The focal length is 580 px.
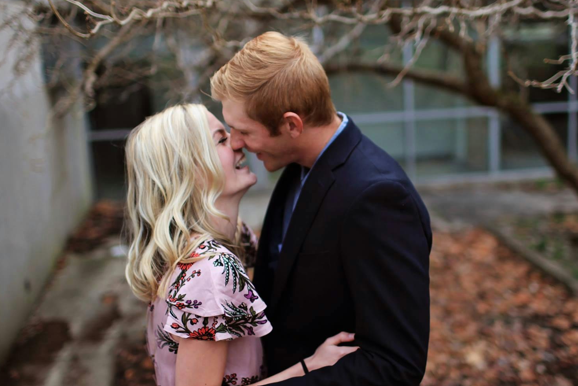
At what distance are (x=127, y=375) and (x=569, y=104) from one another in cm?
873

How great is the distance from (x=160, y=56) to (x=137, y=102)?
61.7 inches

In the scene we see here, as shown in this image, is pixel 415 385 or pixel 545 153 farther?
pixel 545 153

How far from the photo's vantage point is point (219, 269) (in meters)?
1.60

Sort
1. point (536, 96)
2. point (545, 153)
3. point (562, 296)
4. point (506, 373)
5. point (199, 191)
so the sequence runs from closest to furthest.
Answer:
point (199, 191) < point (506, 373) < point (562, 296) < point (545, 153) < point (536, 96)

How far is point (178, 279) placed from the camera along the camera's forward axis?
5.34 feet

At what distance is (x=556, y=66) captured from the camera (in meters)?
9.65

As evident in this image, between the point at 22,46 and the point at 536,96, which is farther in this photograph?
the point at 536,96

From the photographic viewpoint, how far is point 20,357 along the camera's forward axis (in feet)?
15.5

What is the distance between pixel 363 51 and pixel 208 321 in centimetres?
475

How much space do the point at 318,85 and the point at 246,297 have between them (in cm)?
61

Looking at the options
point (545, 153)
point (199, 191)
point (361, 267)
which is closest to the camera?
point (361, 267)

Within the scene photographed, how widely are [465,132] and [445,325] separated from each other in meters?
6.14

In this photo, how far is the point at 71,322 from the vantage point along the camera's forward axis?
214 inches

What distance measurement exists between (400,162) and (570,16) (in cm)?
766

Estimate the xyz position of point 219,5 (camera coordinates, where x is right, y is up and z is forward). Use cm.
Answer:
(-51, 137, 434)

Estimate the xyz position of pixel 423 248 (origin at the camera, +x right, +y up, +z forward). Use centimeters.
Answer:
(35, -15, 151)

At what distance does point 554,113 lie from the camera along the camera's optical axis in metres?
10.0

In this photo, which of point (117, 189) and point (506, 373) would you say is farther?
point (117, 189)

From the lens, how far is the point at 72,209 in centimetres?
803

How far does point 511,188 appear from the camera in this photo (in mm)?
9614

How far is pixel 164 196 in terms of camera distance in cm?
177

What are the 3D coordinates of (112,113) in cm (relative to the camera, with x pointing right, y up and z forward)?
(-282, 128, 965)
